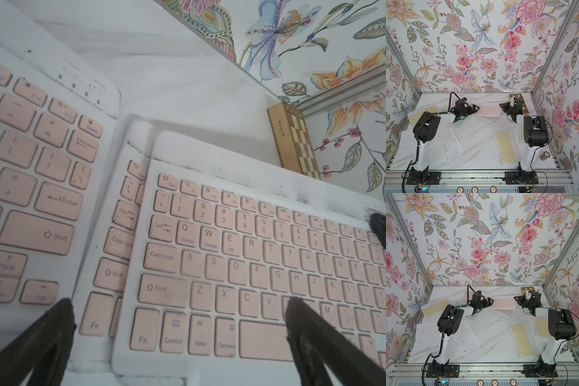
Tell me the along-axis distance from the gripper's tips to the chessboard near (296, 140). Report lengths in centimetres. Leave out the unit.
31.2

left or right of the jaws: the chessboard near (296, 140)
right

